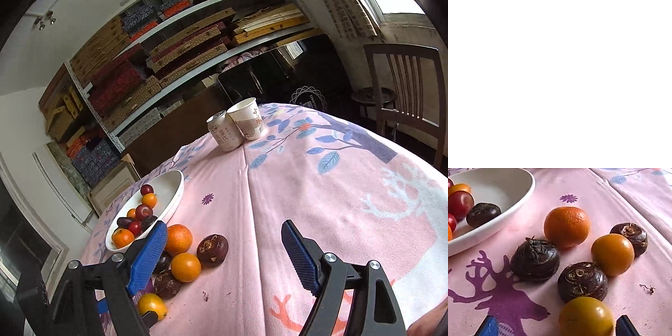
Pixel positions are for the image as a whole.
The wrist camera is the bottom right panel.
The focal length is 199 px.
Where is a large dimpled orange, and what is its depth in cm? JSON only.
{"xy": [566, 227], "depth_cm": 17.9}
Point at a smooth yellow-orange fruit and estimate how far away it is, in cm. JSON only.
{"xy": [613, 254], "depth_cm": 15.9}
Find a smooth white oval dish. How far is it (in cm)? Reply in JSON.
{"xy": [507, 185], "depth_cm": 30.3}
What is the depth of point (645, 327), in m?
0.139
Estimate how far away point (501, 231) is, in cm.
22.9
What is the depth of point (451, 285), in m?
0.176
